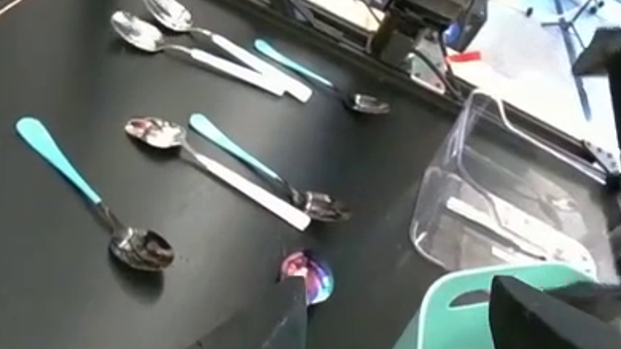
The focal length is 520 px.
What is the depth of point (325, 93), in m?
0.599
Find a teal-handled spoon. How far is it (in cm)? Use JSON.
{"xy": [317, 203], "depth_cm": 47.2}
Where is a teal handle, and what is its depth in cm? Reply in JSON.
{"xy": [31, 128], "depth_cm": 39.5}
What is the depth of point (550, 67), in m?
3.165
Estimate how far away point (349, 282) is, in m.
0.438
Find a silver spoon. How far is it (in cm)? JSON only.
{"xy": [139, 247], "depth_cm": 36.3}
